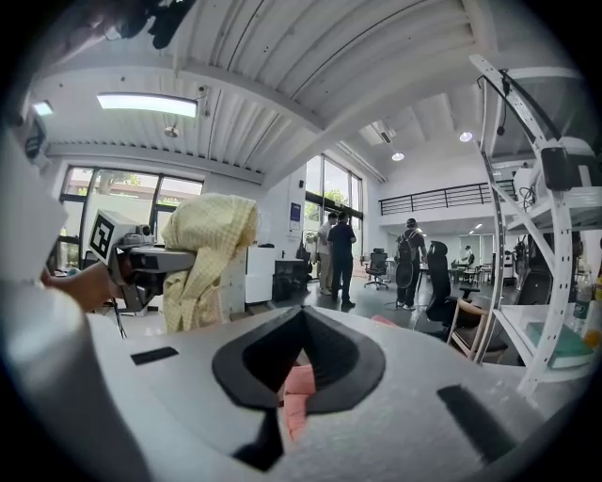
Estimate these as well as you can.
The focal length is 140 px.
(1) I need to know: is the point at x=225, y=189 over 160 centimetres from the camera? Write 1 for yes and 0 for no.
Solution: 1
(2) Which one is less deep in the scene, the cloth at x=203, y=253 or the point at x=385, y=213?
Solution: the cloth at x=203, y=253
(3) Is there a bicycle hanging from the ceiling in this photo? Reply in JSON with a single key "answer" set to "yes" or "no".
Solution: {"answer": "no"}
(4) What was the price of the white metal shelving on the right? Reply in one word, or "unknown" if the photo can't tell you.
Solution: Unknown
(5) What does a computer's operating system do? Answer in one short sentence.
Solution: It manages the computer's hardware and lets programs run.
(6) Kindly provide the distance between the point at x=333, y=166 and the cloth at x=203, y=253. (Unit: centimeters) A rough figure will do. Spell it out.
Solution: five hundred ninety-four centimetres
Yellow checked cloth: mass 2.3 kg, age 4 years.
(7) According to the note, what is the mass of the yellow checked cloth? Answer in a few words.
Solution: 2.3 kg
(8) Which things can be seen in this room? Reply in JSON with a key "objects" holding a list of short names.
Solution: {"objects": ["yellow checked cloth", "people", "office chair", "white metal shelving", "windows", "ceiling lights", "balcony railing", "black and white square marker"]}
